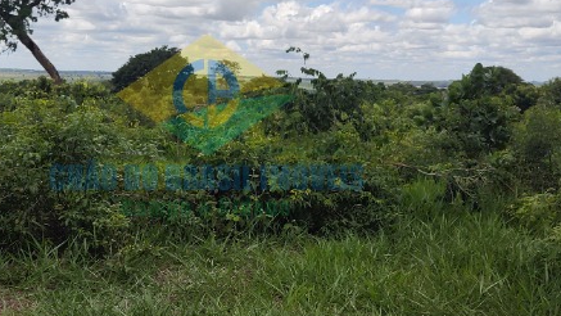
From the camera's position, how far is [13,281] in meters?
3.71

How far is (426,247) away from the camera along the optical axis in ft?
14.2

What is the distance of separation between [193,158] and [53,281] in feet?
4.64

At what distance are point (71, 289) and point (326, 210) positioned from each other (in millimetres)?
2001

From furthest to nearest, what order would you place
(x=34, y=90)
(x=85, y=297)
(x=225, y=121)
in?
(x=34, y=90), (x=225, y=121), (x=85, y=297)

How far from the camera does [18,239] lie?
158 inches

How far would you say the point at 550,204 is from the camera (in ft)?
14.9

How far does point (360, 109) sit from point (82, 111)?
107 inches

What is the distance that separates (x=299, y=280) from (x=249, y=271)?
0.38 m

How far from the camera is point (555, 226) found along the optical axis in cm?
438

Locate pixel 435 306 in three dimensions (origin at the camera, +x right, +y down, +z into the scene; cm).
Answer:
(80, 77, 343)

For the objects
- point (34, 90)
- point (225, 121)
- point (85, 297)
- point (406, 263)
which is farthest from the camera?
point (34, 90)

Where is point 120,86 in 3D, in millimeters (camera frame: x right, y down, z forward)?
(-2680, -1188, 10137)

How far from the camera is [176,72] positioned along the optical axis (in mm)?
5970

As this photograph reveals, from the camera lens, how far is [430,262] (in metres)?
4.02

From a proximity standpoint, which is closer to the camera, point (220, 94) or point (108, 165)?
point (108, 165)

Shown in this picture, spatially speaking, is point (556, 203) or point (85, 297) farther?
point (556, 203)

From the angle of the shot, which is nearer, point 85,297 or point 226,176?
point 85,297

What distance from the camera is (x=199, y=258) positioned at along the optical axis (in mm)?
4062

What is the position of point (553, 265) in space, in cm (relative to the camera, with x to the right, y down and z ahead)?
(156, 61, 385)

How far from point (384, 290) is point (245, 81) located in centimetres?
312

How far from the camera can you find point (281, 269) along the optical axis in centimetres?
383

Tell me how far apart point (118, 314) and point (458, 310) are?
70.5 inches
